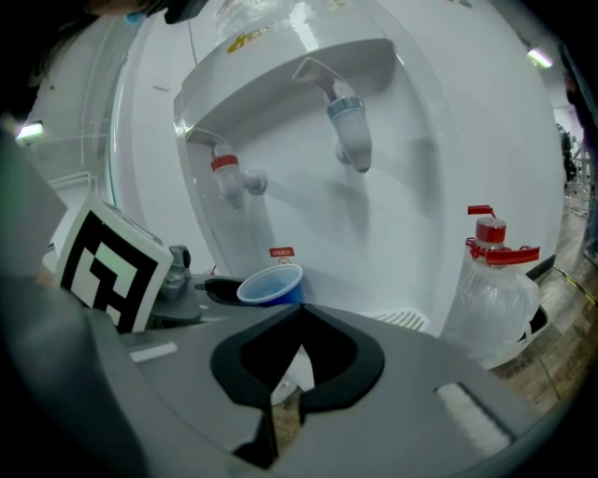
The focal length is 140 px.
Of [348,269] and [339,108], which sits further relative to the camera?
[348,269]

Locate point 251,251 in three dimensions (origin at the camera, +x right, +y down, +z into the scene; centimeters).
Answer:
(-7.1, 2.2, 19.3)

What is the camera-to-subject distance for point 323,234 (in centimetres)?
15.5

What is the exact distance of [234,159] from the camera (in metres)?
0.111

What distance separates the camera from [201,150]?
0.141m

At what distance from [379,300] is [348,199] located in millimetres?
133

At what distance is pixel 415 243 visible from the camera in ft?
0.408

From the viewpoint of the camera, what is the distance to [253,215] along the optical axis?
17.3 centimetres

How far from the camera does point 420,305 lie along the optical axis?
14.0cm

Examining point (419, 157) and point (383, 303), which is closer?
point (419, 157)

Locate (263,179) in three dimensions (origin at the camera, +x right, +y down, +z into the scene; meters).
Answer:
(-0.043, -0.065, 0.152)

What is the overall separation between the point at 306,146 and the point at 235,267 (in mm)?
177

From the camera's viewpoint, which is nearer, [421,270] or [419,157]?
[419,157]

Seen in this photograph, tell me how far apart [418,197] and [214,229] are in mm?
234

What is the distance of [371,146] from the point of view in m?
0.076

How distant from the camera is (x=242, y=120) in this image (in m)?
0.133

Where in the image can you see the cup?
[271, 286]
